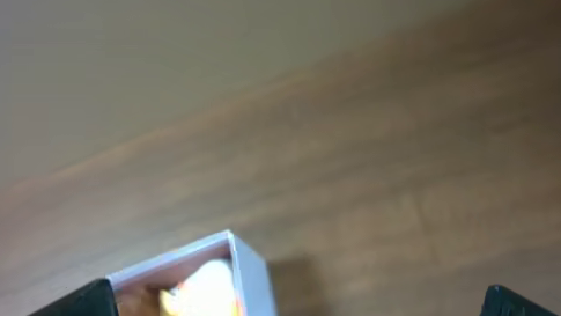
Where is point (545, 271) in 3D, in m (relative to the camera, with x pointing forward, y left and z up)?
(0.338, -0.252, -0.108)

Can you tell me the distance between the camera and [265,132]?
588mm

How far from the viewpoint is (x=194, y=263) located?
0.419 meters

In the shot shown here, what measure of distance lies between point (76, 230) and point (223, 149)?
274 mm

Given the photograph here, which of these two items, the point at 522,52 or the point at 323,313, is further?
the point at 522,52

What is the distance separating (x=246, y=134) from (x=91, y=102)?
27.5 cm

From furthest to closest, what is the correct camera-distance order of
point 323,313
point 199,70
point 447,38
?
point 199,70
point 447,38
point 323,313

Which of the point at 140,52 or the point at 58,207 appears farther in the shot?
the point at 58,207

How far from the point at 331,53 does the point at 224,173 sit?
0.265m

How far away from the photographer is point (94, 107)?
65.9 cm

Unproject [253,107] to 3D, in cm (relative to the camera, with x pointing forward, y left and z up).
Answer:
(63.3, 4.3, 8.5)

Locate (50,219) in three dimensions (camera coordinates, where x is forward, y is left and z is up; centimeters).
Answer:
(66.5, 39.4, -10.6)

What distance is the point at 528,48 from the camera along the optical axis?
49.1 centimetres

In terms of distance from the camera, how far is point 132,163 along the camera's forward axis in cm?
66.9

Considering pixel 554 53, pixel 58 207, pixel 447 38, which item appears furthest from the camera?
pixel 58 207

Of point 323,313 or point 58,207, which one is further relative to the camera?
point 58,207

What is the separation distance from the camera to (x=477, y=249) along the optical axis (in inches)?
14.67

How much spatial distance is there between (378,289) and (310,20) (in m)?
0.403

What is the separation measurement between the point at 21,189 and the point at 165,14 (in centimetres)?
47.6

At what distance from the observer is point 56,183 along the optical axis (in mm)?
721

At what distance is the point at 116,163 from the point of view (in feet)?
2.250

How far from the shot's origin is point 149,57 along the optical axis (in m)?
0.597

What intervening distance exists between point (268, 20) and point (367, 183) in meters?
0.290
